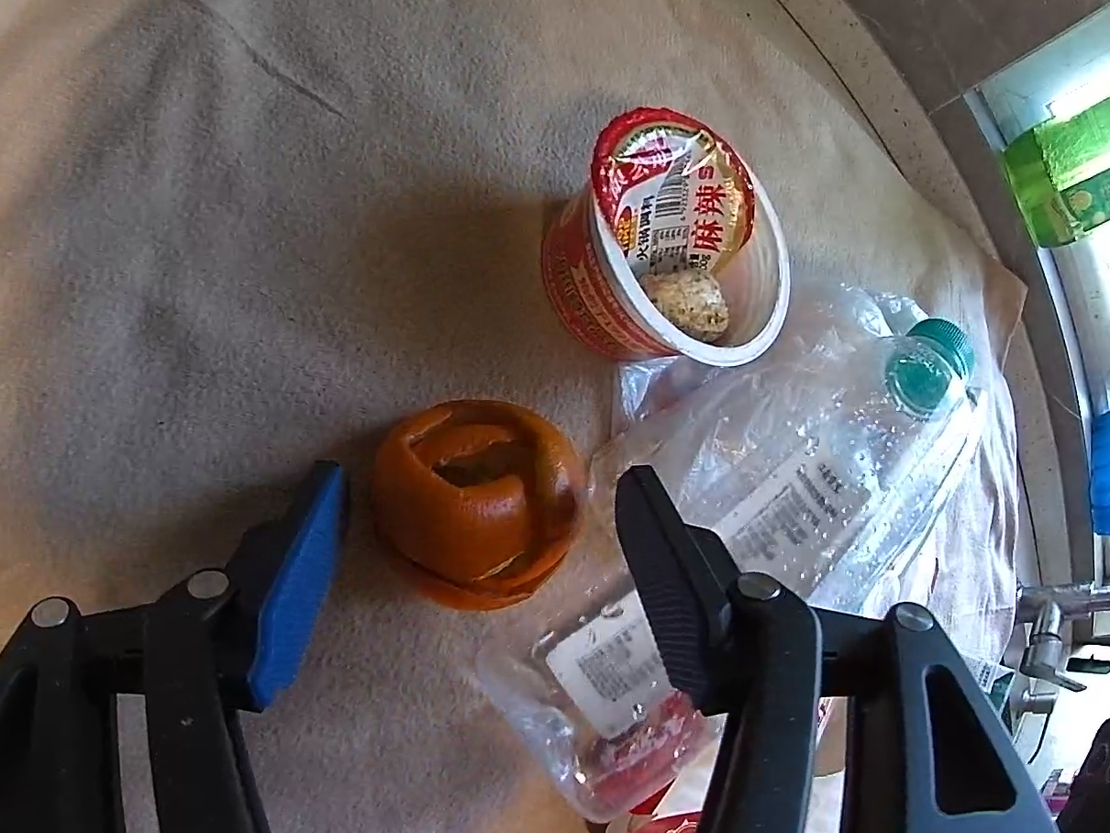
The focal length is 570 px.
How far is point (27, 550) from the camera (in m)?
0.093
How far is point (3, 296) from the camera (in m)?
0.104
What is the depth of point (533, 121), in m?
0.184
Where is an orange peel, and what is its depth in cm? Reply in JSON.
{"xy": [478, 514], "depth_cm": 11.0}
